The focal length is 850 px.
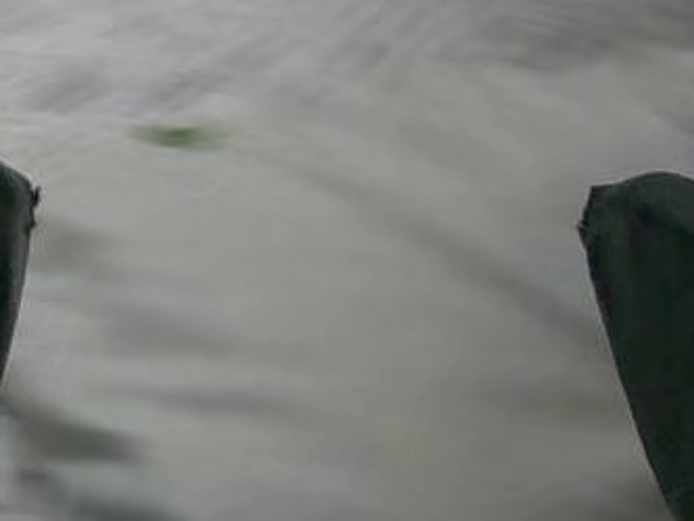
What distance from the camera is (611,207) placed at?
0.333 ft

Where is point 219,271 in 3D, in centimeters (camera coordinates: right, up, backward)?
(-5.1, -0.4, -33.7)

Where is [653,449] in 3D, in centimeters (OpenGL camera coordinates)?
(3.1, -1.9, -9.5)

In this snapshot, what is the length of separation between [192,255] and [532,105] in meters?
0.176

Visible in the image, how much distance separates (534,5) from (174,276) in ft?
1.971

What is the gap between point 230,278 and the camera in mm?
334

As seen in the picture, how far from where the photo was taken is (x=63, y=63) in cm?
55.5

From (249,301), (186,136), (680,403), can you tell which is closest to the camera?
(680,403)

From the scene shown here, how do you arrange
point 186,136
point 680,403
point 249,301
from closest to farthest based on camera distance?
1. point 680,403
2. point 249,301
3. point 186,136

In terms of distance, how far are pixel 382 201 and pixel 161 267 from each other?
3.77 inches

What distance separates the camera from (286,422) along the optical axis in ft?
0.966

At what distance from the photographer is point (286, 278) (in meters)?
0.326

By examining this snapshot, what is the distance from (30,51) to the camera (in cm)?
55.6

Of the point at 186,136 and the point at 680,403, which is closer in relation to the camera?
the point at 680,403

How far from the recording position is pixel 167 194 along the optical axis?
375 millimetres

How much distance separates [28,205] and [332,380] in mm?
203

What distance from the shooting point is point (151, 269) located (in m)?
0.353

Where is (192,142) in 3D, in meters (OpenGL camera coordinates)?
(-0.072, 0.055, -0.389)

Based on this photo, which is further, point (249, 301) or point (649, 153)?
point (649, 153)

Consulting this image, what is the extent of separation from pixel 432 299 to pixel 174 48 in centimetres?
38.3

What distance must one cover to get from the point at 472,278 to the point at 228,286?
9.2 centimetres

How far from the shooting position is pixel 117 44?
0.593 meters
